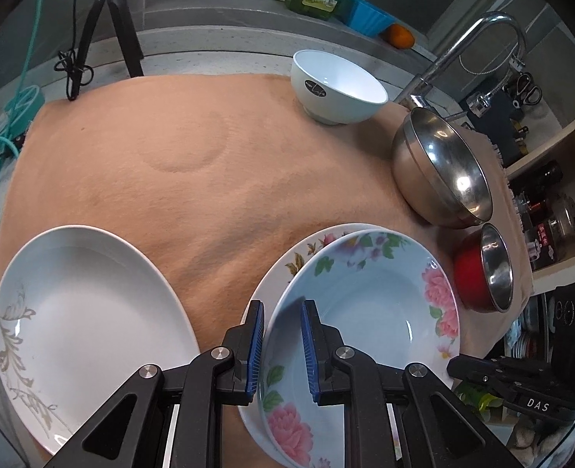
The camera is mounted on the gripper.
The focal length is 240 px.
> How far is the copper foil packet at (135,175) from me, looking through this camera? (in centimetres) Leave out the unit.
not in view
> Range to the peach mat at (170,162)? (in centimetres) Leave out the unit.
17.2
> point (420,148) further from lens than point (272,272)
yes
